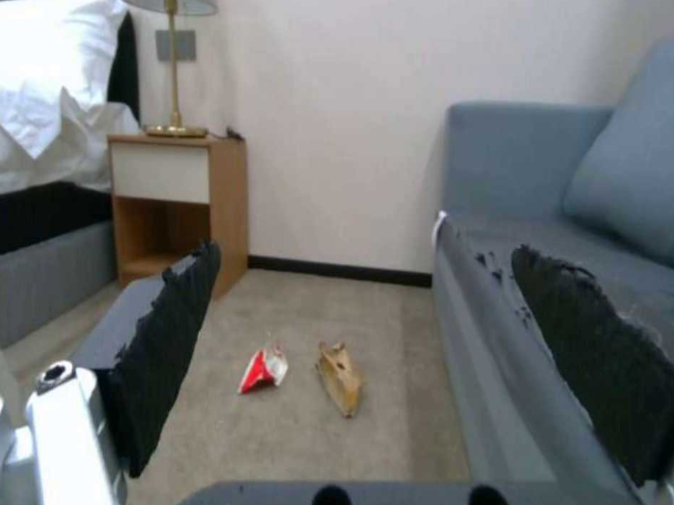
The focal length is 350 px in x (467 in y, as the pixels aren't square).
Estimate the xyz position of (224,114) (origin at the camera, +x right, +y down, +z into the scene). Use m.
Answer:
(-0.490, -0.451, 1.535)

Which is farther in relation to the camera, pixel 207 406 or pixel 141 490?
pixel 207 406

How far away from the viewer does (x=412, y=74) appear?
4.552ft

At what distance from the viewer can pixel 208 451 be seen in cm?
71.5

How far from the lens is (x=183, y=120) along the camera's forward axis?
156.9 centimetres

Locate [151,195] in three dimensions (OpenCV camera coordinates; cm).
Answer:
(-66.7, -15.2, 125.9)

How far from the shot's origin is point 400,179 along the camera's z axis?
1462 mm

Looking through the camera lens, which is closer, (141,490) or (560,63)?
(141,490)

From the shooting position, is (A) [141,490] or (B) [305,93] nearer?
(A) [141,490]

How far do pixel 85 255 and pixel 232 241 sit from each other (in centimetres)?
50.9

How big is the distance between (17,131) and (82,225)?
36.2 cm

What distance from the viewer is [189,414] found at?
0.80m

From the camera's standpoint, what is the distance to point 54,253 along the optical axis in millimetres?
1115

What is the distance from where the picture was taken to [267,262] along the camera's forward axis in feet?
5.26

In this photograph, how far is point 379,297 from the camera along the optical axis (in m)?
1.42

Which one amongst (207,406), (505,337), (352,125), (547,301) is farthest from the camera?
(352,125)

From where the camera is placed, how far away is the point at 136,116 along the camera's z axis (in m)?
1.56

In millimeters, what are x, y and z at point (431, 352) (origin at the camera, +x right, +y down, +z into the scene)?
(296, 235, 1094)

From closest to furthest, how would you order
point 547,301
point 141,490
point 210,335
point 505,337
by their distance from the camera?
point 547,301
point 505,337
point 141,490
point 210,335

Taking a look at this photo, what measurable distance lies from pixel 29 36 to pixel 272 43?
859 millimetres

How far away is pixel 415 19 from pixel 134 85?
3.987ft

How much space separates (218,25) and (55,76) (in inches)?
23.67

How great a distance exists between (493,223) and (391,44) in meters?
0.70
